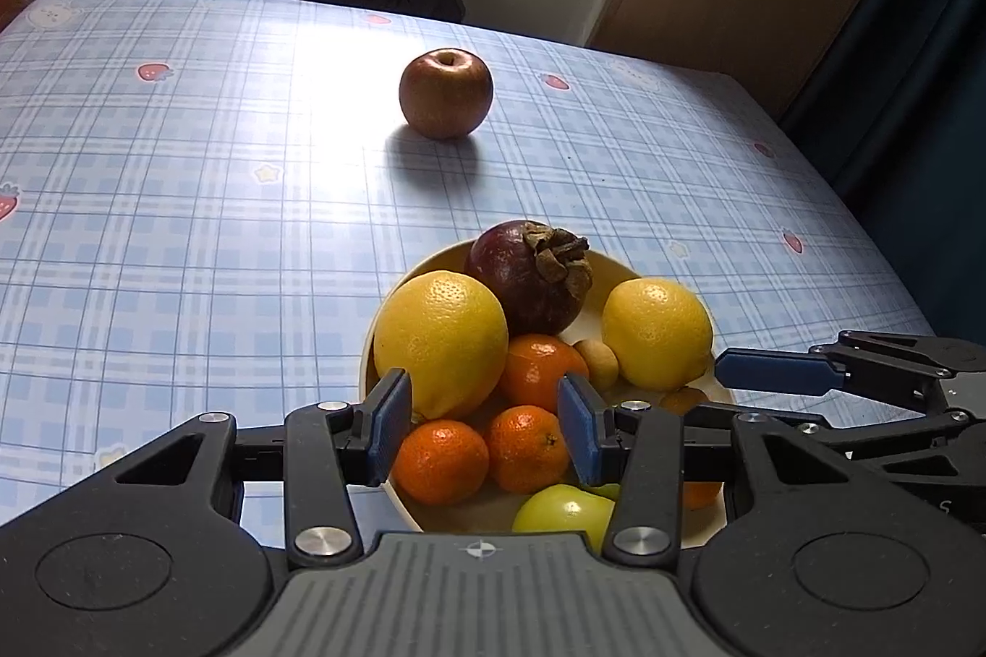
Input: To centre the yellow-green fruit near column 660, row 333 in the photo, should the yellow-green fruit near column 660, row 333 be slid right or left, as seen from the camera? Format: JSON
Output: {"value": "left"}
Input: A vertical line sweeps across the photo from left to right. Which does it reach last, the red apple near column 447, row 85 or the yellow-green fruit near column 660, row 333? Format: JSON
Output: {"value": "the yellow-green fruit"}
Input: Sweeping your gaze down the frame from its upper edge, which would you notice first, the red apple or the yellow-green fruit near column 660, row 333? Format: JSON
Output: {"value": "the red apple"}
